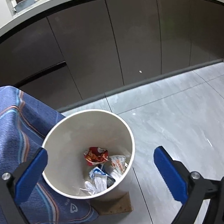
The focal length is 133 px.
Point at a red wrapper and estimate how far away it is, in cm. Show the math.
Position in the image: (96, 155)
Opposite edges: (84, 156), (108, 156)
Size in pixels = 108 - 84 = 24 px
Actual size ~ 7.5 cm
Distance from the camera = focal length * actual size / size in pixels = 133 * 7.5 / 24 = 41.6 cm
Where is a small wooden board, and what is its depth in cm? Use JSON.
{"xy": [113, 203], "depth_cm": 34.7}
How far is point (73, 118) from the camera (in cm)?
31.0
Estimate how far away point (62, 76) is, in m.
0.829
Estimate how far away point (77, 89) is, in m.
0.935
